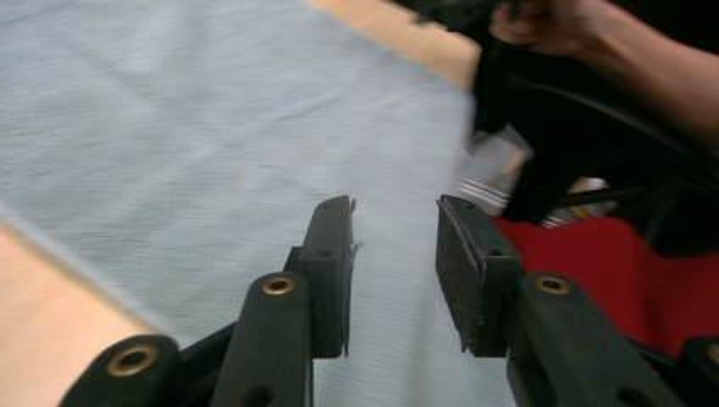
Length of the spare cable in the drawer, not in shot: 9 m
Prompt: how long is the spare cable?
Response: 9 m

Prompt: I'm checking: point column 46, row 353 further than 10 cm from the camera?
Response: Yes

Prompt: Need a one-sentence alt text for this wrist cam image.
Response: Open black gripper jaws in front of a pale blue cloth, with a person's arm and something red off to the right.

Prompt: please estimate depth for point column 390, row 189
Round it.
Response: Around 25 cm.

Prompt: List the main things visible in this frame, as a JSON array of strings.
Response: ["black gripper fingers", "light blue cloth", "light wood-coloured surface", "red item", "person's arm and hand"]

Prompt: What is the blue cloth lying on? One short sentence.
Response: The blue cloth is lying on a light wood-coloured surface.

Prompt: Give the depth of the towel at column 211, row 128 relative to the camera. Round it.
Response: It's about 23 cm away.

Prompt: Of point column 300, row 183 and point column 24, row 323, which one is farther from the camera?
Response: Point column 300, row 183 is deeper.

